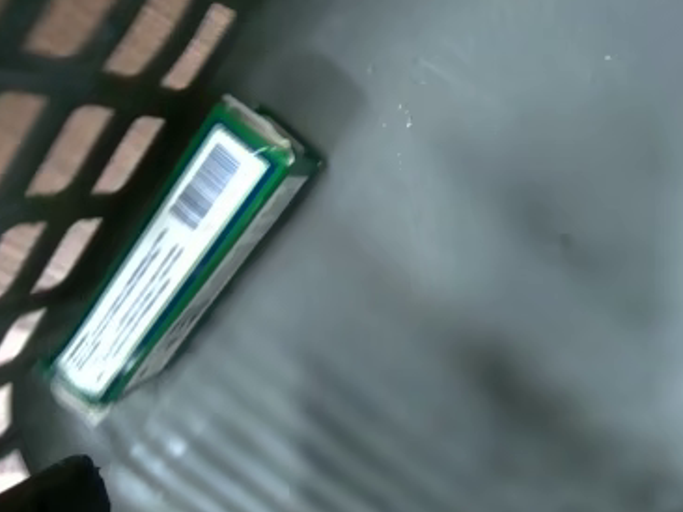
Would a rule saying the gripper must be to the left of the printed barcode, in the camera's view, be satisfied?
No.
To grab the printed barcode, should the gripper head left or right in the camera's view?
Left.
